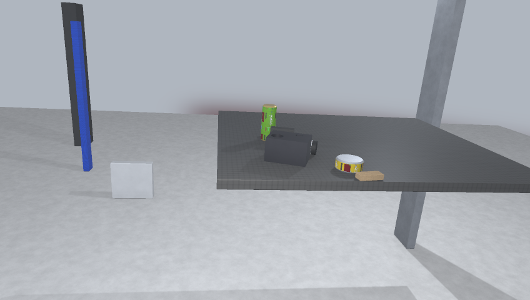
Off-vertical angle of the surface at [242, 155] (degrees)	90
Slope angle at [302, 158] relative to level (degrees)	90
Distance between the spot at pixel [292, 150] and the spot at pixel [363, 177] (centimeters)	22.6
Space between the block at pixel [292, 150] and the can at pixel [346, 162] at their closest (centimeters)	8.6
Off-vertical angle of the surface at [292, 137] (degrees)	90
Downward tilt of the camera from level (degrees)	17
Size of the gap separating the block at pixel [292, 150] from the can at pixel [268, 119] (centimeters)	12.1
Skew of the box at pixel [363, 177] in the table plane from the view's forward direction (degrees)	72
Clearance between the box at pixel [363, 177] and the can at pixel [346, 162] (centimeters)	2.6
